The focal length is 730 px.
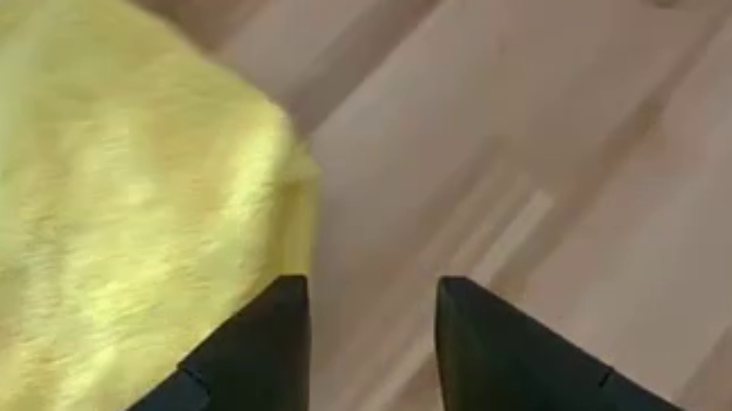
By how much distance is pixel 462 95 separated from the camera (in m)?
0.281

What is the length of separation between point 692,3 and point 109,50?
0.243 meters

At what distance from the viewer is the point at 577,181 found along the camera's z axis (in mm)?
296

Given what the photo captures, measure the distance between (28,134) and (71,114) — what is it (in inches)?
0.53

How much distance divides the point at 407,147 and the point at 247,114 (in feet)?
0.224

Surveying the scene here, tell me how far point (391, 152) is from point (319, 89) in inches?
1.39

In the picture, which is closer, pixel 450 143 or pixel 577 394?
pixel 577 394

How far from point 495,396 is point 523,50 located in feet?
0.753

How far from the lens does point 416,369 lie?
271 millimetres

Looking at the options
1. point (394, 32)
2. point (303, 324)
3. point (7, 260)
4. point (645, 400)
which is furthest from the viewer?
point (394, 32)

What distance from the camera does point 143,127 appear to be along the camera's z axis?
0.213 m

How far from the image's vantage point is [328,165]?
263 mm

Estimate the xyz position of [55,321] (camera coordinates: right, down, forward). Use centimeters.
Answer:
(-9.0, 3.4, 20.6)

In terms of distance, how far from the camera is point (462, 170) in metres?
0.280

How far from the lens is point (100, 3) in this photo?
21.6 centimetres

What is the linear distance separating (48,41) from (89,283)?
0.237 ft

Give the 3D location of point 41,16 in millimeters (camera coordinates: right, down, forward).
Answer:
(-97, -56, 210)

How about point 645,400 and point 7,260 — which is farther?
point 7,260

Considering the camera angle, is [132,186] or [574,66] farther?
[574,66]

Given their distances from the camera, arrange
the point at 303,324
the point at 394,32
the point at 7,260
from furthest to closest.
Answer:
the point at 394,32 > the point at 7,260 > the point at 303,324

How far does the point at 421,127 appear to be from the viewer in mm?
275

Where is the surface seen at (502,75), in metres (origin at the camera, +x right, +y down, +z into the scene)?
(0.052, -0.051, 0.287)

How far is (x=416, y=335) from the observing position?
271mm
